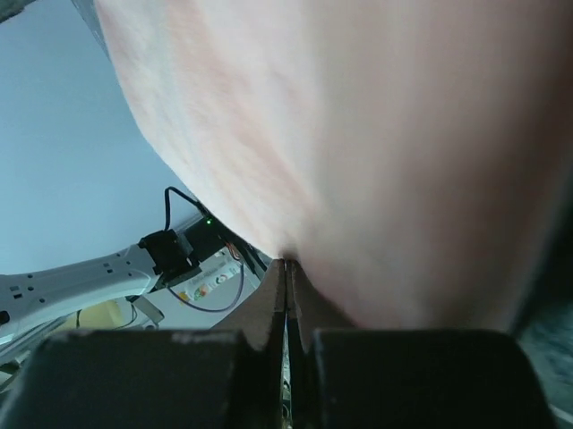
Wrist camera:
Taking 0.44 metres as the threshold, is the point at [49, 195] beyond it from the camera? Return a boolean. True
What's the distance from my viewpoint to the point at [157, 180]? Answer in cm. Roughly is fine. Roughly 83 centimetres.
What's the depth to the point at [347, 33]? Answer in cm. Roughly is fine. Looks like 6 centimetres.
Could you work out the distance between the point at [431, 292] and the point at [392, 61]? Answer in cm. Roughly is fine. Estimated: 5 centimetres.
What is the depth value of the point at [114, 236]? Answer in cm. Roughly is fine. Its depth is about 85 centimetres.
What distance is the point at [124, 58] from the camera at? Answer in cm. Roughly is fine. It's roughly 18 centimetres from the lens.
